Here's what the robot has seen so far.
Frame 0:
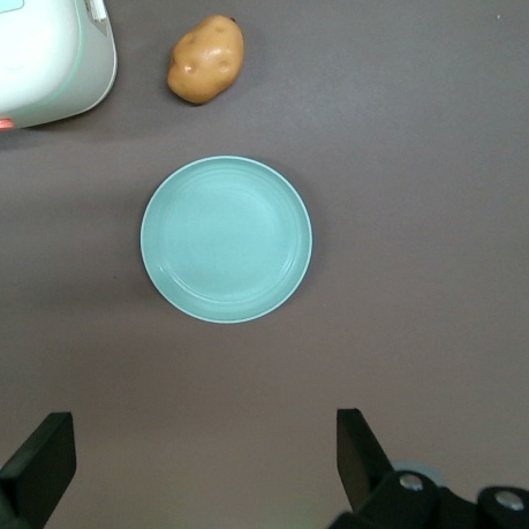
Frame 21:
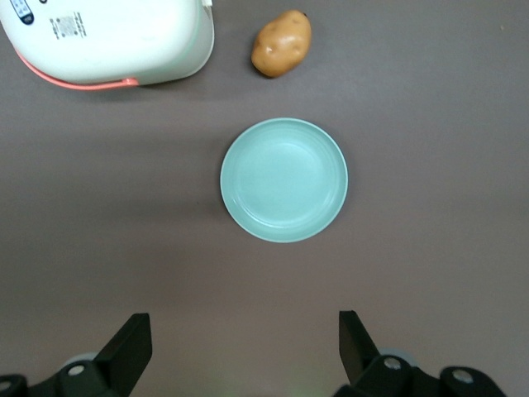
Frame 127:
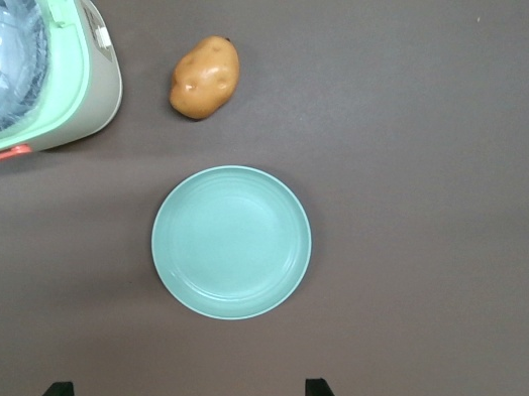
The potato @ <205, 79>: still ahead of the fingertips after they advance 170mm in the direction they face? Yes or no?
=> Yes.
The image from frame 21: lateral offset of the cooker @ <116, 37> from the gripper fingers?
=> Left: 135mm.
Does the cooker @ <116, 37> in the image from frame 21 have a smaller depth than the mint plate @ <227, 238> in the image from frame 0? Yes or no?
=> Yes.
